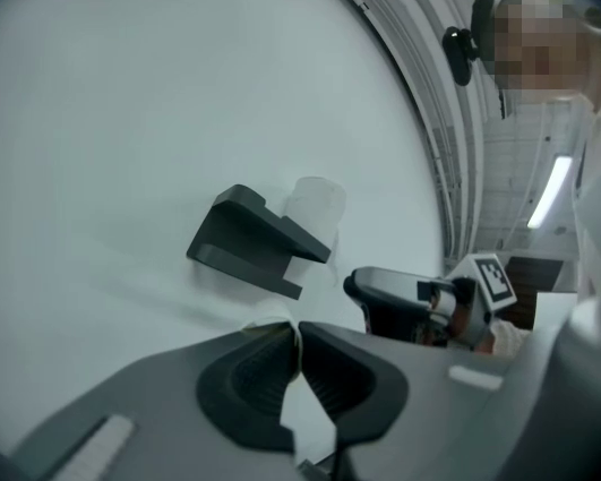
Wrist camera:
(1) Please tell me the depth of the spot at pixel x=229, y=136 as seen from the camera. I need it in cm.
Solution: Approximately 22.4 centimetres.
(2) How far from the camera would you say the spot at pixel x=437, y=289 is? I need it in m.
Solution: About 0.142 metres from the camera.
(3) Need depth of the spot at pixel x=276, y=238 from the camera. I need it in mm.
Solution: It's roughly 253 millimetres from the lens.
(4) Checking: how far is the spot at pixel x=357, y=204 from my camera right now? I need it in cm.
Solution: 46.2 centimetres.
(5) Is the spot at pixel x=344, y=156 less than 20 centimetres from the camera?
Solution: No.
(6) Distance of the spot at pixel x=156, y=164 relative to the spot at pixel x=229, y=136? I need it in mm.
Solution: I'd say 114 millimetres.
